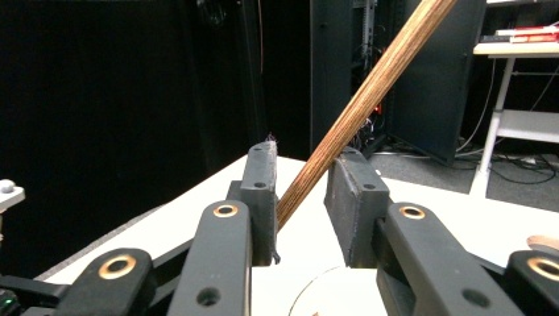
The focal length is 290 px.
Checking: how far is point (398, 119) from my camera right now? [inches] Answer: 74.1 in
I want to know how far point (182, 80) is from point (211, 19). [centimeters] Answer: 31.8 cm
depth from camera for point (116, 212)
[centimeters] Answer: 101.4 cm
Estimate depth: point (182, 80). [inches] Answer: 46.0 in
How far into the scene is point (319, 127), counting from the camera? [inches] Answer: 64.3 in
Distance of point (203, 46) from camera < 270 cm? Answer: Yes
